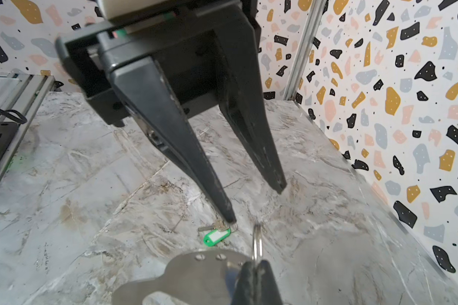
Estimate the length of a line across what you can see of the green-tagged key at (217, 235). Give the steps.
True size ≈ 4.9 cm
Endpoints: (204, 243), (231, 228)
Size in the image = sqrt((231 - 204)^2 + (243 - 228)^2) = 31 px
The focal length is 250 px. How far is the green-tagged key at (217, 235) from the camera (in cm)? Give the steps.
Distance = focal length * true size / size in the image = 250 * 4.9 / 31 = 39.5 cm
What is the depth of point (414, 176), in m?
0.549
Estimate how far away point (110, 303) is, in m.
0.306
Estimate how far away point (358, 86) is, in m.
0.681
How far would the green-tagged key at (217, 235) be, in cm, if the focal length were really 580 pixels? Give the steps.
Distance = focal length * true size / size in the image = 580 * 4.9 / 31 = 91.7 cm
